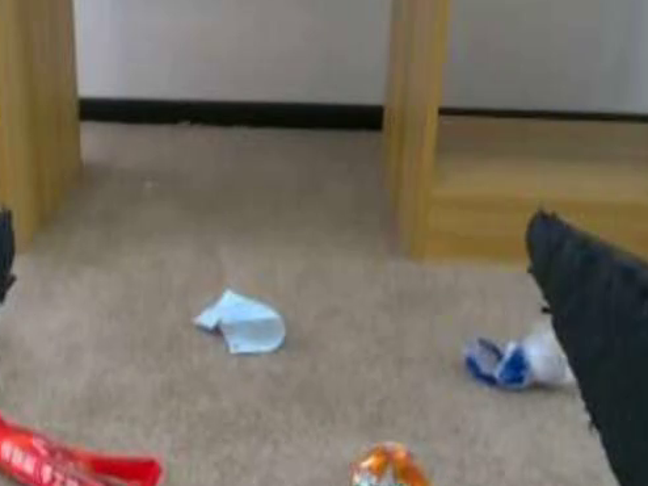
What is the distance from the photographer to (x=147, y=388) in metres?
0.724

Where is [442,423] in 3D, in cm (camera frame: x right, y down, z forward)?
(12.7, 14.9, 72.9)

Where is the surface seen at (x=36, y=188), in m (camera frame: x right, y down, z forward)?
(-0.494, -0.071, 1.027)

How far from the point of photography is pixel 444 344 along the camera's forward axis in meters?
0.854

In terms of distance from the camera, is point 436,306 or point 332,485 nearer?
point 332,485

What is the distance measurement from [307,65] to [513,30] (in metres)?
0.476

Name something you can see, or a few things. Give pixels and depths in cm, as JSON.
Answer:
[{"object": "red wrapper", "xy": [62, 466], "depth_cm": 56.5}]

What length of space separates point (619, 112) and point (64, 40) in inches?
50.09

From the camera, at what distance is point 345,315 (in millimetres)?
892

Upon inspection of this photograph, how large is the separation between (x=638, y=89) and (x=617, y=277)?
5.468 feet

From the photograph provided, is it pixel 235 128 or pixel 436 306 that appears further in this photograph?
pixel 235 128

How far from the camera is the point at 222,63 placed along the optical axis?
59.71 inches

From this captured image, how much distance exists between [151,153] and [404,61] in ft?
1.891

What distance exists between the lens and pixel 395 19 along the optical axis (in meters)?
1.225

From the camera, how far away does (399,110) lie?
1.181 metres

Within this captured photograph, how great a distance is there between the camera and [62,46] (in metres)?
1.150

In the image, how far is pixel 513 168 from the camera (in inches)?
43.86

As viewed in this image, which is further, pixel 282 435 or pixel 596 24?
pixel 596 24
